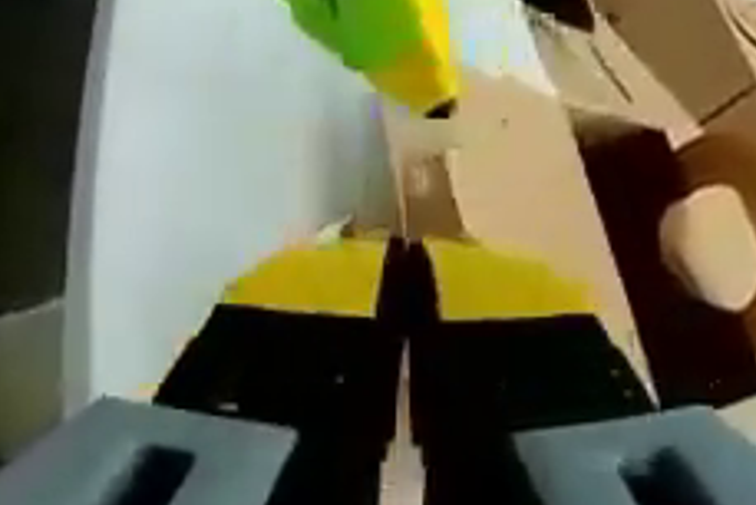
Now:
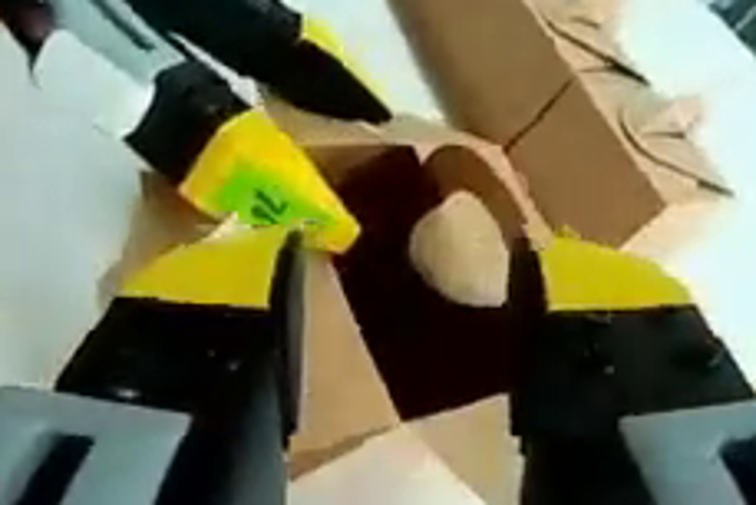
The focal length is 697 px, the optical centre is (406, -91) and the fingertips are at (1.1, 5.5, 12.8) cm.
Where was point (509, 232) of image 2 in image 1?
out of view
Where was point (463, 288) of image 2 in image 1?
[712, 291]
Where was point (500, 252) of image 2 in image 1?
[754, 257]
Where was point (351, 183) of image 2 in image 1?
[597, 146]
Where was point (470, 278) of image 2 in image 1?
[722, 281]
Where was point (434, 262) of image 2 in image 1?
[686, 255]
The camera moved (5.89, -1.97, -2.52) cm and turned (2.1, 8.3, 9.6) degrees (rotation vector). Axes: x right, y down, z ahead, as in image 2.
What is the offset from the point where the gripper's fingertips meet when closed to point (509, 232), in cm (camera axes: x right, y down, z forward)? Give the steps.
Same point in image 1: out of view, so can't triangulate
Estimated depth ≈ 19.4 cm
Right of the camera ≈ 3.1 cm
Down from the camera ≈ 9.8 cm
Offset = (right, down, depth) - fingertips = (3.1, 9.8, 19.4) - (1.1, 5.5, 12.8) = (2.0, 4.3, 6.6) cm
Would closing now pinch that exact spot? no
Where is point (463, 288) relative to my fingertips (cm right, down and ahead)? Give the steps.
Same point in image 1: (712, 291)
Lens distortion: too large to triangulate
Estimated depth ≈ 18.4 cm
Right of the camera ≈ 1.7 cm
Down from the camera ≈ 11.2 cm
Offset = (right, down, depth) - fingertips = (1.7, 11.2, 18.4) - (1.1, 5.5, 12.8) = (0.6, 5.7, 5.6) cm
Would closing now pinch that exact spot? no
